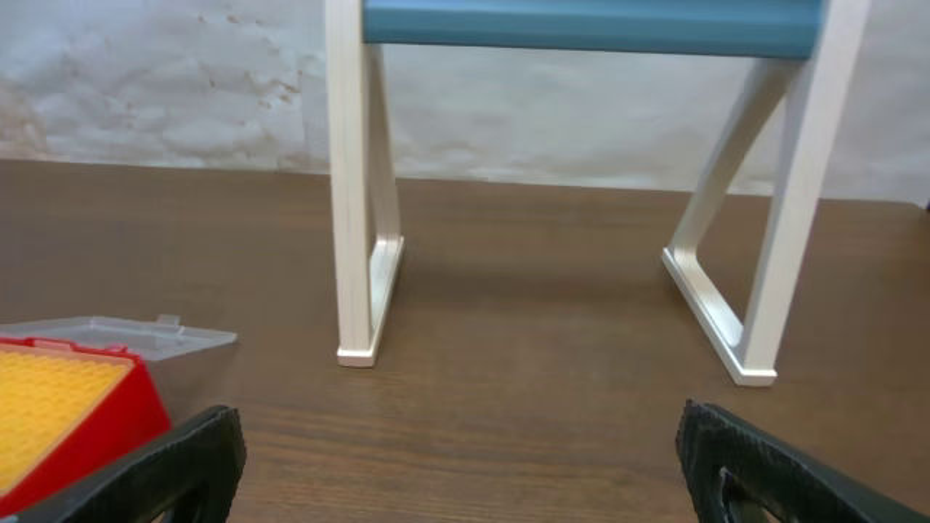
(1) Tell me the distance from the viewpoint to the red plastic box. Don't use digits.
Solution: two hundred fifty-five millimetres
